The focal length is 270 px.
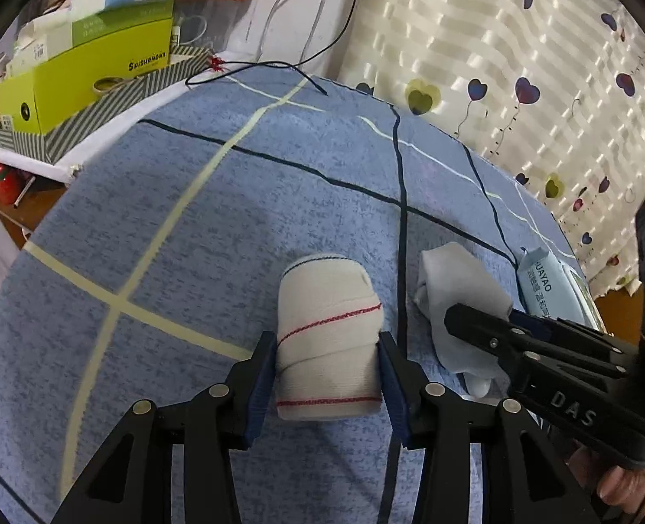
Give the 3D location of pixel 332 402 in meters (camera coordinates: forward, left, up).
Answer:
(0.086, -0.004, -0.050)

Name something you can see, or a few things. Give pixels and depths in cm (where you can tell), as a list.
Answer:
- blue checked cloth [187, 249]: 14.3 cm
- black cable [282, 65]
- green box [87, 80]
- heart-patterned curtain [521, 67]

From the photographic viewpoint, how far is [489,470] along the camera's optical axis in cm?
4.7

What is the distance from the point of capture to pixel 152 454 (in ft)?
0.150

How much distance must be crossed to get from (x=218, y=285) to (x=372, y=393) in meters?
0.096

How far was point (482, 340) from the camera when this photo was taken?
11.6 cm

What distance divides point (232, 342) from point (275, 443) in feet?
0.178

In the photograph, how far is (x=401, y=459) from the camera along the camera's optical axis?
11.1 centimetres

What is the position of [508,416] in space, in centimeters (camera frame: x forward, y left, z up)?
(5.5, -5.6, -4.6)

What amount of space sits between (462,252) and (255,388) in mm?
142

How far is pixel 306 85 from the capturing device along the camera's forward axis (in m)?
0.358

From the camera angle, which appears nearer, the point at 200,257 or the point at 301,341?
the point at 301,341

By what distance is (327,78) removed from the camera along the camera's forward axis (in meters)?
0.438

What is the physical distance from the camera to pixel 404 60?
1.241ft

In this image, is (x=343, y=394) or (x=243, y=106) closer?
(x=343, y=394)

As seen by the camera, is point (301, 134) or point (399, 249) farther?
point (301, 134)

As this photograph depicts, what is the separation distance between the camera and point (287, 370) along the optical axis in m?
0.096

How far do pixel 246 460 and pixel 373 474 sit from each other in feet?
0.213
